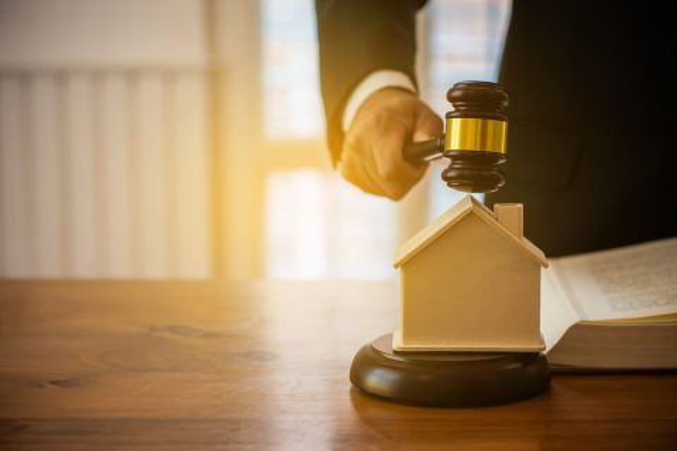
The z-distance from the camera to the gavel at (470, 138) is 639 mm.
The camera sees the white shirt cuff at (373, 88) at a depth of 961 mm.
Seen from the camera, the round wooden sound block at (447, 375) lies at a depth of 621 mm.
